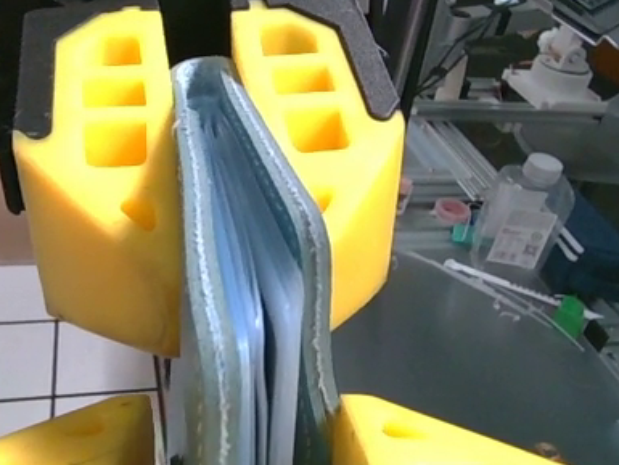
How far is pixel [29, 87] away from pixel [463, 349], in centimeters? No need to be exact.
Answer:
70
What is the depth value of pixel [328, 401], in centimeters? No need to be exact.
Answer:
9
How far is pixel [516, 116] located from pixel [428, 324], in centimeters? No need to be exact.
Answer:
67
